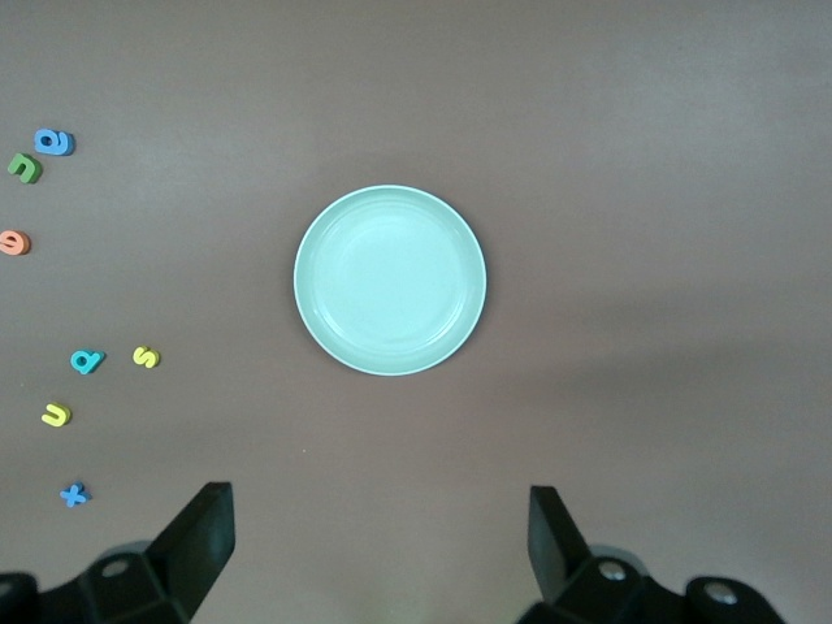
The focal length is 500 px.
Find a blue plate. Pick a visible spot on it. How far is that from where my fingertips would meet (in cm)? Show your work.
Where the fingertips would meet: at (386, 497), depth ≈ 16.4 cm
Blue plate: at (388, 265), depth ≈ 53.8 cm
Ahead = object depth − fingertip depth = 53.8 − 16.4 = 37.4 cm
Right of the fingertips ≈ -2.3 cm
Down from the fingertips ≈ -11.1 cm
Total distance = √(ahead² + right² + down²) = √(37.4² + (-2.3)² + (-11.1)²) = 39.1 cm
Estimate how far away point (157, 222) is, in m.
0.531
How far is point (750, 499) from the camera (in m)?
0.598
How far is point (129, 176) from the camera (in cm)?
52.2
